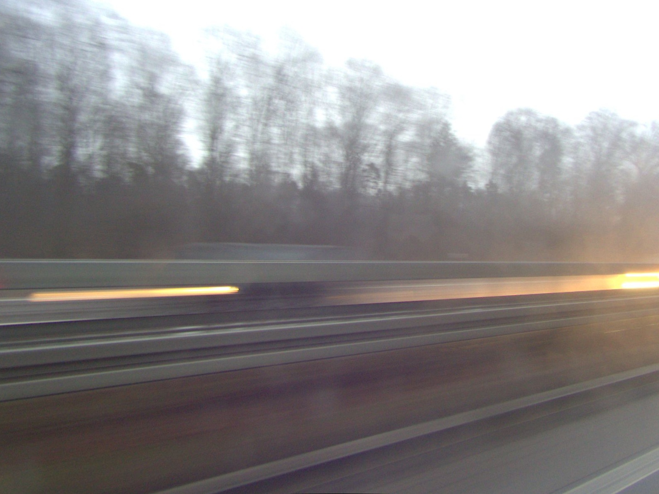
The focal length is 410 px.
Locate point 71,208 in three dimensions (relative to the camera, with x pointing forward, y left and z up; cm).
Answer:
(288, 180, 26)

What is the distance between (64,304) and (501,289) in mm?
5303

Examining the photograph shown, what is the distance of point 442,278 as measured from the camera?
4.60m

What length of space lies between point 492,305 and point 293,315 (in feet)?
9.25

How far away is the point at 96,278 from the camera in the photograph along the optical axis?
2.93 metres

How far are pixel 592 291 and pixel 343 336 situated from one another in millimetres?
5479

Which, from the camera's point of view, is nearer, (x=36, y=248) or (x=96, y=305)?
(x=36, y=248)

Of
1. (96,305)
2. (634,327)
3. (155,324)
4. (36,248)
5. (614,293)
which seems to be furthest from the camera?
(634,327)

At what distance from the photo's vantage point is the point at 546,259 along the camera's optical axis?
5.64 m

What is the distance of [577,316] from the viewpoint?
17.8 ft

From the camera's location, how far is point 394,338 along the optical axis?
392 cm

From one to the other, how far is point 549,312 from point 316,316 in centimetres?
323

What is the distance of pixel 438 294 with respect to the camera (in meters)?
5.33

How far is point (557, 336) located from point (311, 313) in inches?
170

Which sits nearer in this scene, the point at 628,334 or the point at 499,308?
the point at 499,308

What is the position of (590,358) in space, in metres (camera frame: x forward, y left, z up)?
(4.94, -3.25, -1.33)

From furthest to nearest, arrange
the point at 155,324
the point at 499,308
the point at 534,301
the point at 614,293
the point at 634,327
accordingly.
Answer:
the point at 634,327
the point at 614,293
the point at 534,301
the point at 499,308
the point at 155,324

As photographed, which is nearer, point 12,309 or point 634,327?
point 12,309

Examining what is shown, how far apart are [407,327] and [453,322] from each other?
0.66 meters

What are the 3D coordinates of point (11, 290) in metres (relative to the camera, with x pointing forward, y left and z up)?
(2.69, 2.06, -0.27)

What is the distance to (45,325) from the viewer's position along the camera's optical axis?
3.20 metres

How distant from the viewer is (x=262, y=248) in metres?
3.63

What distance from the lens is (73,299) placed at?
291 cm
